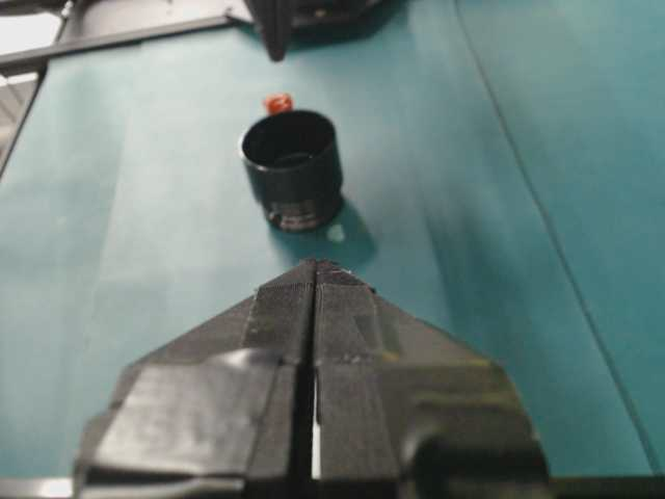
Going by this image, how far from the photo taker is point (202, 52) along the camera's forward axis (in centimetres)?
70.3

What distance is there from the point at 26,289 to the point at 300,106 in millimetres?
287

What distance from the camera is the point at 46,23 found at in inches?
32.36

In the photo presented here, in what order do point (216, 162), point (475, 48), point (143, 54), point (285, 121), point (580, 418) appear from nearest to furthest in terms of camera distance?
point (580, 418) → point (285, 121) → point (216, 162) → point (475, 48) → point (143, 54)

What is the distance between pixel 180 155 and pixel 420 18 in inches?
11.97

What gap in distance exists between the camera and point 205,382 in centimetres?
6.5

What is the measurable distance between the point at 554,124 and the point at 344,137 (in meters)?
0.18

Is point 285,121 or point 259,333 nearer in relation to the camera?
point 259,333

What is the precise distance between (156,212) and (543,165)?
31.2cm

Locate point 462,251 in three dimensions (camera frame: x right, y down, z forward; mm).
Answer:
(82, -20, 457)

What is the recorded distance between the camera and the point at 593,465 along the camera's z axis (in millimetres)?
342

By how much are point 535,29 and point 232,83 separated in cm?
30.8

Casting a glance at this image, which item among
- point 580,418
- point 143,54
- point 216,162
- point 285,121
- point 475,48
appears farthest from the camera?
point 143,54

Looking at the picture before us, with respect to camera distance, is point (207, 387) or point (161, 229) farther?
point (161, 229)

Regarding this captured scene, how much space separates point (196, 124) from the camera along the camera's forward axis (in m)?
0.61

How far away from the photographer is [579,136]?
525 millimetres

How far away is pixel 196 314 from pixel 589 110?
364 millimetres

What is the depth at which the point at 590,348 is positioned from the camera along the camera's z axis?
1.280 feet

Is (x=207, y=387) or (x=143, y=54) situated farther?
(x=143, y=54)

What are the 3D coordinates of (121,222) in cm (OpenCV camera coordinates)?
(-18.3, -4.7, 52.7)

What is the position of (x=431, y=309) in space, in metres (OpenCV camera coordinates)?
(0.056, 0.019, 0.426)

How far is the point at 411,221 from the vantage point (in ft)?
1.59

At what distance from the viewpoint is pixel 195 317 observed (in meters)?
0.45
